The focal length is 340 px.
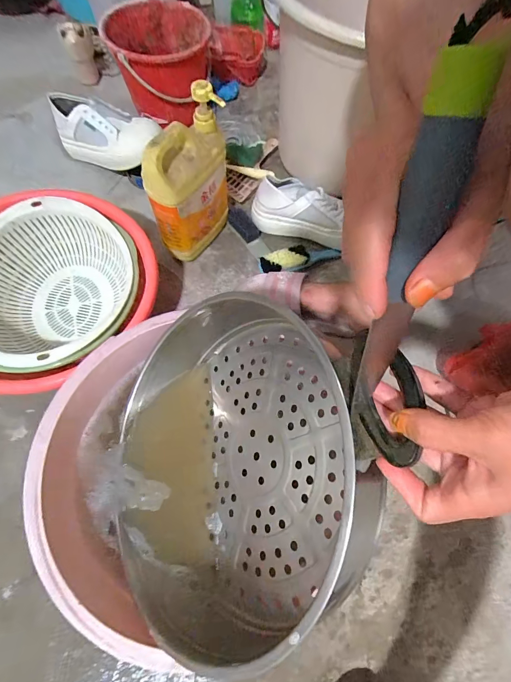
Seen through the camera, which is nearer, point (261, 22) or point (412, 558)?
point (412, 558)

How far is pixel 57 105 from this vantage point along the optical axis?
0.68m

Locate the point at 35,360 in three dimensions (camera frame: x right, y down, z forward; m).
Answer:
(-0.279, 0.026, 0.447)

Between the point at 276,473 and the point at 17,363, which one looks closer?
the point at 276,473

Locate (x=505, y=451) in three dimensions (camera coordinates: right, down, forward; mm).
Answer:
(127, 57, 167)

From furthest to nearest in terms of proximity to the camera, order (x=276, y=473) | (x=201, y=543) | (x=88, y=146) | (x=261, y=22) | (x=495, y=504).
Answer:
(x=261, y=22) > (x=88, y=146) > (x=201, y=543) > (x=276, y=473) > (x=495, y=504)

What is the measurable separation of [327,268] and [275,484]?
1.437 ft

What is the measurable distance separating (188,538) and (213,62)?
98.2cm

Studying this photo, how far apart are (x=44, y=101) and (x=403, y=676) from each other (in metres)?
1.19

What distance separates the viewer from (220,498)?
41.0 cm

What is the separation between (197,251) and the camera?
0.64m

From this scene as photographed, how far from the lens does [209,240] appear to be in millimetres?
651

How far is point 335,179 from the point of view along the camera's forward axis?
71.3 centimetres

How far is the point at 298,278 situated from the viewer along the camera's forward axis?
0.57 meters

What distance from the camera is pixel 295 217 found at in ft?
2.08

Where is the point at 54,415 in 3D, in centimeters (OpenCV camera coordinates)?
(-23.0, 8.6, 40.0)

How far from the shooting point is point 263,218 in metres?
0.66

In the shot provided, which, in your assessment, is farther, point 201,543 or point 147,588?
point 201,543

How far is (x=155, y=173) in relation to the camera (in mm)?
486

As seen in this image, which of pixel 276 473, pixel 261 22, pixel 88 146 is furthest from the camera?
pixel 261 22

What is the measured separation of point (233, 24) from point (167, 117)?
341mm

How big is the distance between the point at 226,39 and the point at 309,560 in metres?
1.12

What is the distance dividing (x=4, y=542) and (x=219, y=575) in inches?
12.25
